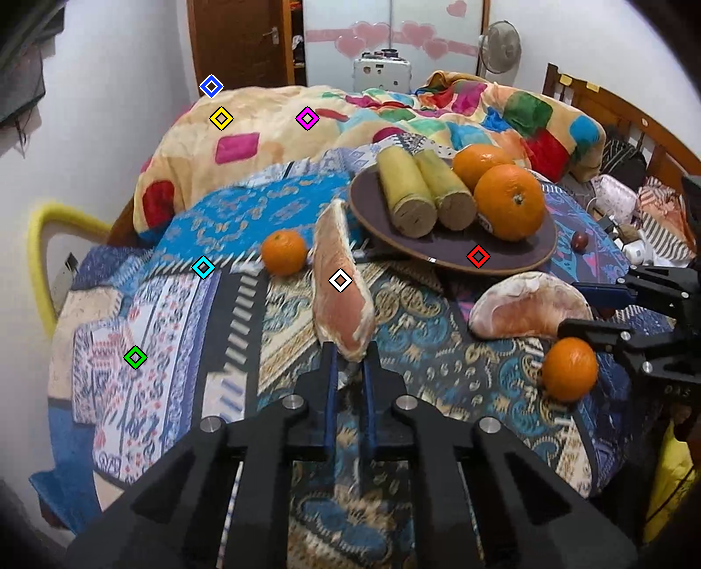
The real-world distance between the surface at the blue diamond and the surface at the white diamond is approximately 108.6 inches.
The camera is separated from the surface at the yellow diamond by 19.3 inches.
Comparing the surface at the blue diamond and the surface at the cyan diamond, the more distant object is the surface at the blue diamond.
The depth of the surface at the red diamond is 7.2 inches.
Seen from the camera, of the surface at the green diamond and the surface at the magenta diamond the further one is the surface at the magenta diamond.
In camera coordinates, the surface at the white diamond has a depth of 5.1 inches.
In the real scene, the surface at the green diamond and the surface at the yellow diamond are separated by 22.9 inches, point to point.
